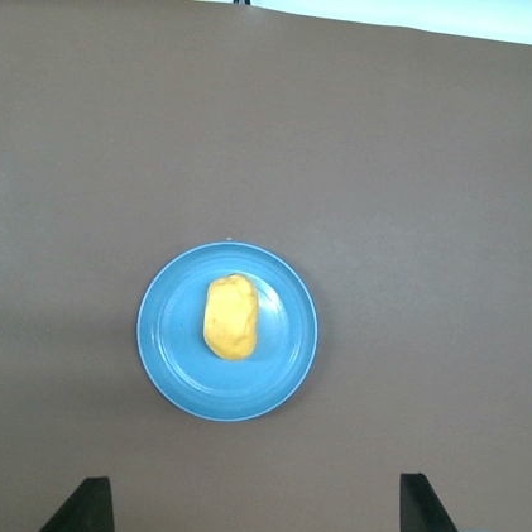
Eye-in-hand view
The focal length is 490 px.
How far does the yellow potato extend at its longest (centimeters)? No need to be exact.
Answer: about 9 cm
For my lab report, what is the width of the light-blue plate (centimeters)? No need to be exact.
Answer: about 20 cm
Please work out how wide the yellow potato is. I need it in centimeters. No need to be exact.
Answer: about 5 cm
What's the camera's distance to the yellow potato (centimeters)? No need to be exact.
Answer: about 50 cm
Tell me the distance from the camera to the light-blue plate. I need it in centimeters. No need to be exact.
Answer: about 55 cm
